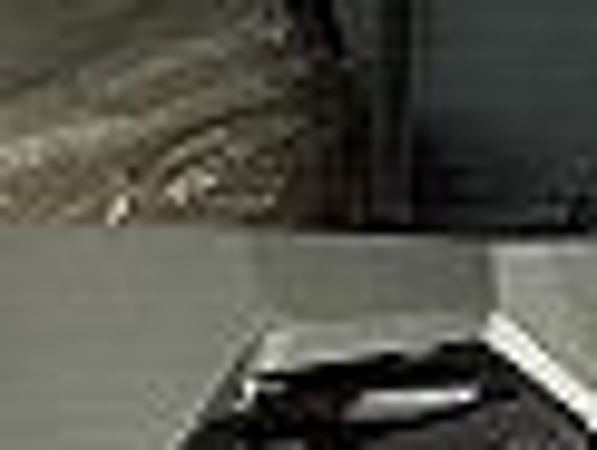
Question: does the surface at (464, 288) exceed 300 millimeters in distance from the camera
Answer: Nope

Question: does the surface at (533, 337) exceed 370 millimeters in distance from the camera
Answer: Nope

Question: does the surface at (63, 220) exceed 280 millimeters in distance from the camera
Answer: Yep

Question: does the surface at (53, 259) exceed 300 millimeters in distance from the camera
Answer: Nope

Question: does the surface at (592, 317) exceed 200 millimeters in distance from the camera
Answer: Yep

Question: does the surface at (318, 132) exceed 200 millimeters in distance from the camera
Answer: Yep

